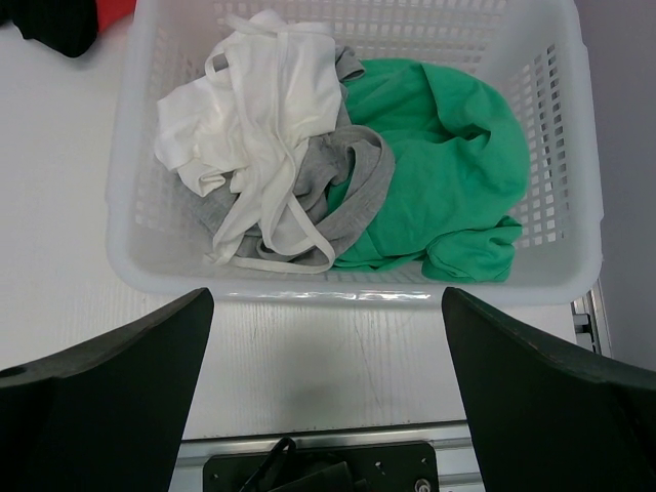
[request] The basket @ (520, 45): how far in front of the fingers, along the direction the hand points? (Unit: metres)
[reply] 0.286
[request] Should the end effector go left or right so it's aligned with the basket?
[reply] right
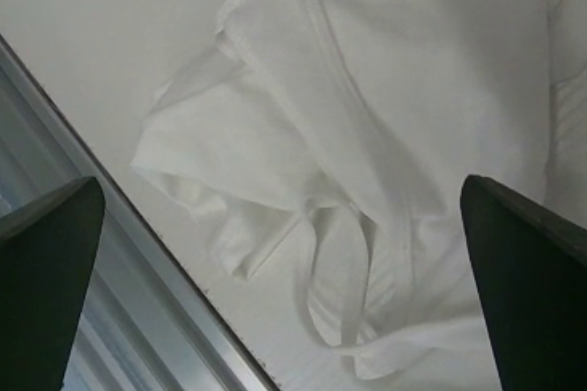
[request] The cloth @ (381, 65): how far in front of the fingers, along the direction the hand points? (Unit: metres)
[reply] 0.082
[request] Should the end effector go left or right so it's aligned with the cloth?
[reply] right
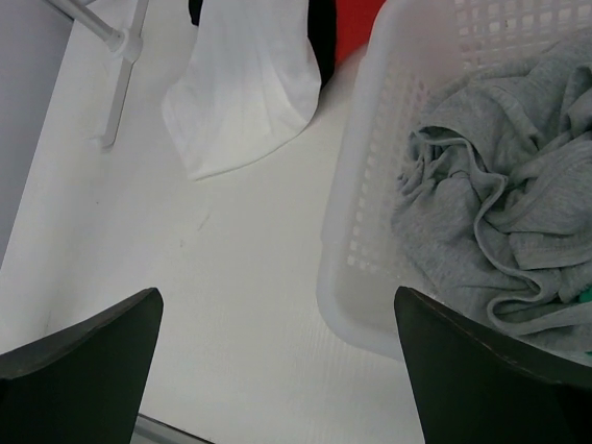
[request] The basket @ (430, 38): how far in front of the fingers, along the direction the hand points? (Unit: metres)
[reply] 0.239
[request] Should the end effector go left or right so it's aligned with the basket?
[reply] right
